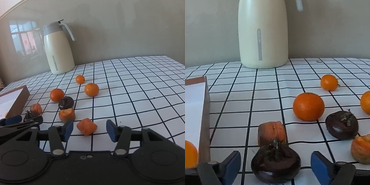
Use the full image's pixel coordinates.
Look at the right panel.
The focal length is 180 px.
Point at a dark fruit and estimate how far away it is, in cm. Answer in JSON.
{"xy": [275, 167], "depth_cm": 14.9}
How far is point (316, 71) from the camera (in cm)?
42.2
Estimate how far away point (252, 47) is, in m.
0.420
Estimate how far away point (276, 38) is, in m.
0.421
